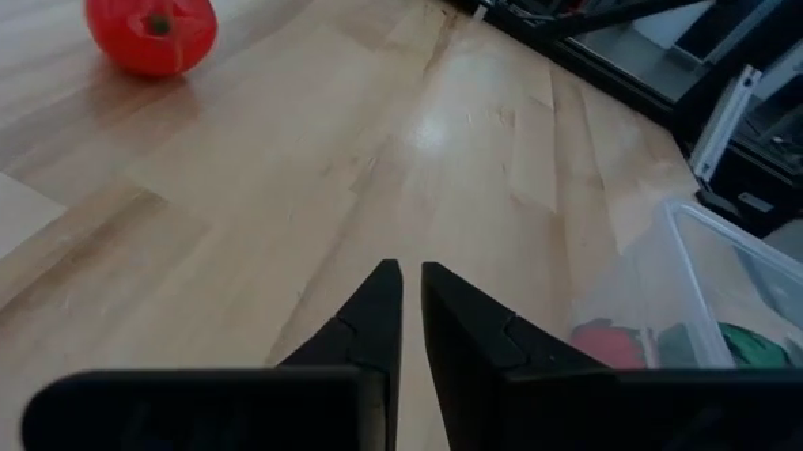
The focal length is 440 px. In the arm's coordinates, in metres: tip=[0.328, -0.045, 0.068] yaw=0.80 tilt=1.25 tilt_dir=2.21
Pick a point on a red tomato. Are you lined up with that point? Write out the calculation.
Red tomato: at (148, 11)
Spot straight below the gripper: (306, 410)
Offset right in the image ≈ -0.114 m
Offset up in the image ≈ 0.142 m
Image right, in the arm's axes = (cos(yaw), sin(yaw)) = (cos(0.80), sin(0.80)) = (0.697, 0.717)
Image up, in the arm's axes = (-sin(yaw), cos(yaw)) = (-0.717, 0.697)
Move = offset right × image right + offset up × image up = -0.114 × (0.697, 0.717) + 0.142 × (-0.717, 0.697) = (-0.181, 0.017) m
Goal = tip + move = (0.328, -0.045) + (-0.181, 0.017) = (0.147, -0.028) m
Length of the move = √((-0.181)² + 0.017²) = 0.182 m
Lined up (within 0.02 m)? 0.182 ≥ 0.02, so no
